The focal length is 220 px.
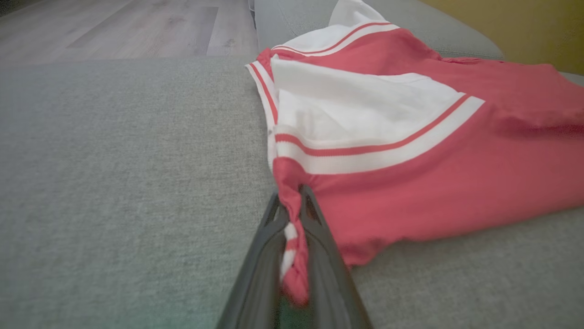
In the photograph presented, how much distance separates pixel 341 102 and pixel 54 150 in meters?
0.172

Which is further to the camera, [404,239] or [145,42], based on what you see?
[145,42]

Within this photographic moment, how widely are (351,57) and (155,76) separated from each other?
0.570ft

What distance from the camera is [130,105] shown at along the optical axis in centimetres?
15.1

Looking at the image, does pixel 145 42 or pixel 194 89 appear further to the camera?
pixel 145 42

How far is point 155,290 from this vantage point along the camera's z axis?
0.077 metres

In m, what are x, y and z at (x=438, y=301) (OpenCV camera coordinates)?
(0.056, 0.048, 0.082)

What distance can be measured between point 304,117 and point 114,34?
168.9cm

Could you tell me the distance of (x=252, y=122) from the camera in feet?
0.471

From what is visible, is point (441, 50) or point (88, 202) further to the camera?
point (441, 50)

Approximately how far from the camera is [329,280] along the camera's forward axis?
0.063 metres

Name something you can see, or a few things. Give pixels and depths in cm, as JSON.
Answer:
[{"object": "red cloth", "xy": [433, 174], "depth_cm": 11.5}]

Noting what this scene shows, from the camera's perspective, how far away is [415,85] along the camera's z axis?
0.169m

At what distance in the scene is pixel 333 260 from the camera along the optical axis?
6.8 centimetres

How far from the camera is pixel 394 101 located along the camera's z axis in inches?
5.74

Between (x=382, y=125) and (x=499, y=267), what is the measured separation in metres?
0.089

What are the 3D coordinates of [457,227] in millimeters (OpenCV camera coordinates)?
(75, 24, 98)

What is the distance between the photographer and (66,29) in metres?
1.239
